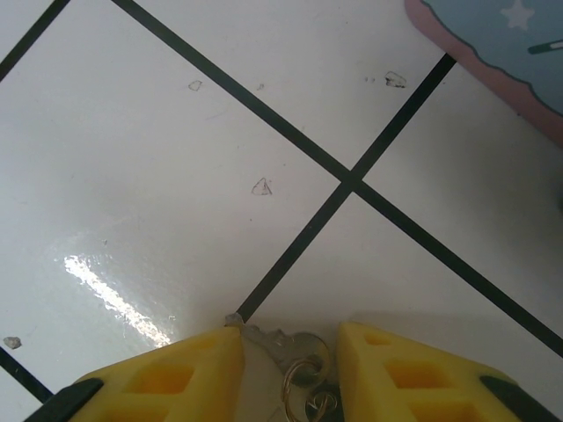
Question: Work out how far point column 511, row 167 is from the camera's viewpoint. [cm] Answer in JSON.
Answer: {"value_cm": 9}

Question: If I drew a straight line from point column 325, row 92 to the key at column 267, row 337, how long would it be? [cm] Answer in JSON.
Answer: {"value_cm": 7}

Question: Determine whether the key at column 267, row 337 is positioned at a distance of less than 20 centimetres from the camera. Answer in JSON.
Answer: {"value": true}

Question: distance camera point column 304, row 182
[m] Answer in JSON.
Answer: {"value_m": 0.10}

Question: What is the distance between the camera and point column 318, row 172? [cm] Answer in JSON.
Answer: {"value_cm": 10}

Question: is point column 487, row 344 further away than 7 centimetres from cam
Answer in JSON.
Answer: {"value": true}

